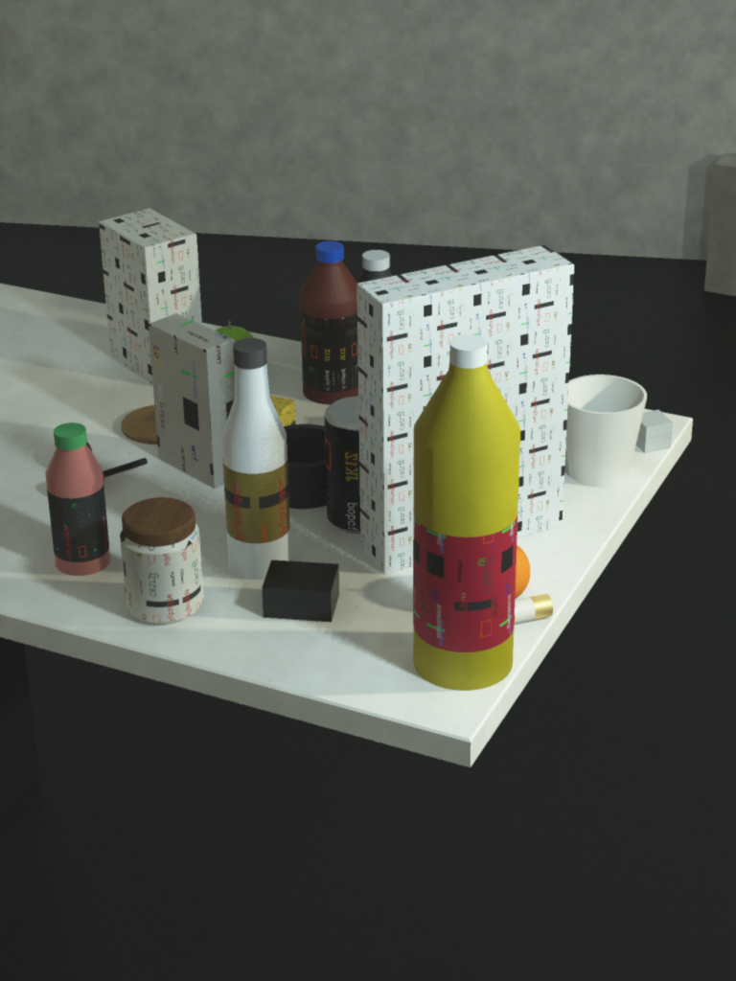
**Question:** For point column 9, row 205 and point column 86, row 653, which is farther from the camera?
**Answer:** Probably point column 9, row 205.

**Question:** Where along the depth axis is the block seen at column 301, row 590, counting from the camera?
**Answer:** 5.7 ft from the camera.

**Question:** Is point column 218, row 58 more in the foreground than the box seen at column 418, row 359? Reply YES or NO.
**Answer:** NO.

